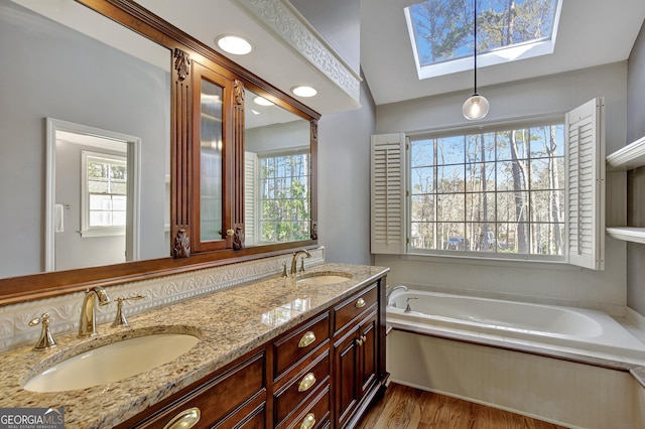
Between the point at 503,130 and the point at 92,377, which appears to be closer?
the point at 92,377

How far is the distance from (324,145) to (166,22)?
1457 millimetres

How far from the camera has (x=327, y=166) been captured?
8.32 feet

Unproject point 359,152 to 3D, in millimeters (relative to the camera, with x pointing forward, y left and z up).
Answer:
(3131, -388, 654)

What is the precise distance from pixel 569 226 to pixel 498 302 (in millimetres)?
919

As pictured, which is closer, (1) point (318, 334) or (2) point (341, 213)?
(1) point (318, 334)

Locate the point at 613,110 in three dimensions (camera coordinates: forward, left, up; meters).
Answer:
(2.51, -2.46, 0.88)

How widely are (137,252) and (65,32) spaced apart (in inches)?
29.9

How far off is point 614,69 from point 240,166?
126 inches

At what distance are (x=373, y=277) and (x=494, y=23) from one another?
254 cm

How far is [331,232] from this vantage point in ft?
8.50

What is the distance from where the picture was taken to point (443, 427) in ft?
6.04

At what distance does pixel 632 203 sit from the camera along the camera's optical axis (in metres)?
2.40

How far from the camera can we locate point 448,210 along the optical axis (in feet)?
10.5

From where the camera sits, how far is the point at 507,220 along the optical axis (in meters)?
2.95

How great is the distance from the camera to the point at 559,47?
8.30 feet

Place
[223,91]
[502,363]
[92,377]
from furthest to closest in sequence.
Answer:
[502,363] → [223,91] → [92,377]

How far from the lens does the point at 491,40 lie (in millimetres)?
2740

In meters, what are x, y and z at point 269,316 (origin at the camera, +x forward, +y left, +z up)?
(1.07, 0.19, -0.37)

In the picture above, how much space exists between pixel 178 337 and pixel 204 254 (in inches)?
19.0

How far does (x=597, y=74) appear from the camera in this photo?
2.56 m

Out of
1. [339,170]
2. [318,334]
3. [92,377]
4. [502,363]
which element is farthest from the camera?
[339,170]

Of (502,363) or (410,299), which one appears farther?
(410,299)
